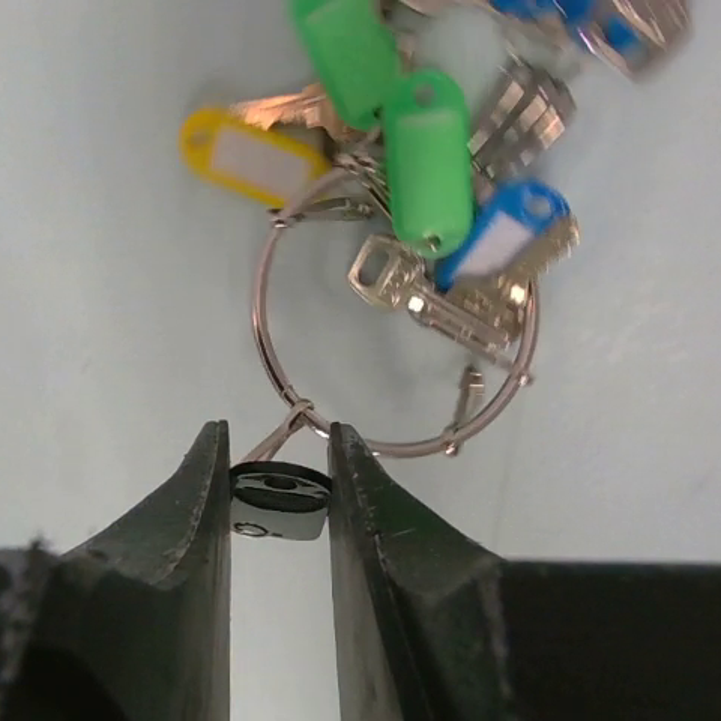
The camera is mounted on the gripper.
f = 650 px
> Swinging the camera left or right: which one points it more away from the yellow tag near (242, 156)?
right
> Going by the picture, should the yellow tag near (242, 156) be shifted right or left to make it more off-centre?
left
